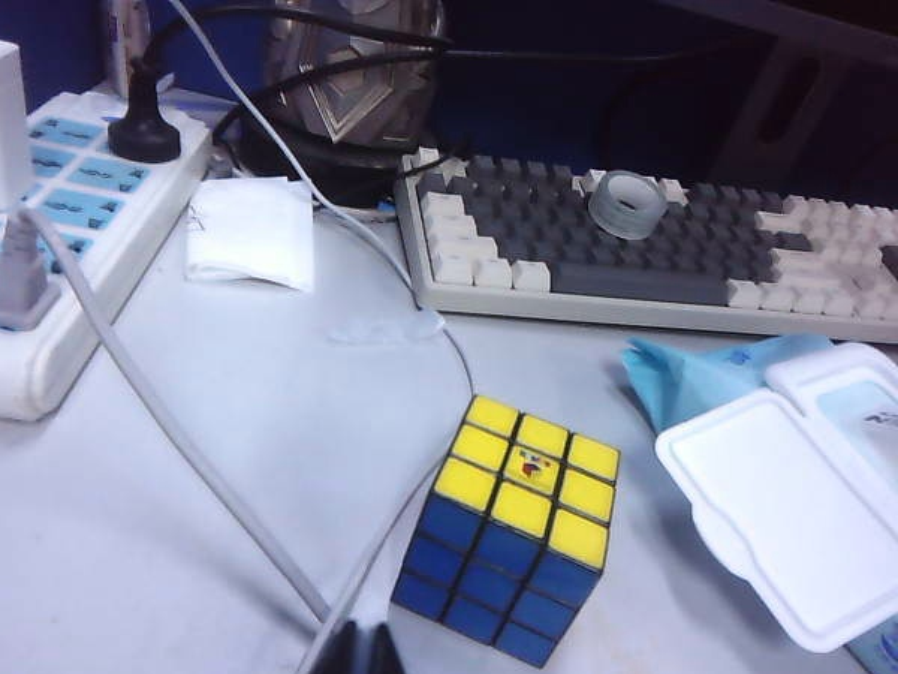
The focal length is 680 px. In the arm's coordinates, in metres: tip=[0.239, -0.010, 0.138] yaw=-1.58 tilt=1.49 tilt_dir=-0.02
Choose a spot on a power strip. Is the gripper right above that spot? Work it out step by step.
Power strip: at (83, 213)
Spot straight below the gripper: below the picture
Gap right in the picture ≈ -0.152 m
Gap up in the picture ≈ 0.253 m
Picture right, in the arm's axes = (cos(yaw), sin(yaw)) = (cos(-1.58), sin(-1.58)) = (-0.009, -1.000)
Picture up, in the arm's axes = (-sin(yaw), cos(yaw)) = (1.000, -0.009)
Move = gap right · picture right + gap up · picture up = -0.152 · (-0.009, -1.000) + 0.253 · (1.000, -0.009) = (0.254, 0.150) m
Goal = tip + move = (0.239, -0.010) + (0.254, 0.150) = (0.493, 0.140) m
Length of the move = √(0.254² + 0.150²) = 0.295 m
Lined up (within 0.02 m)? 0.295 ≥ 0.02, so no
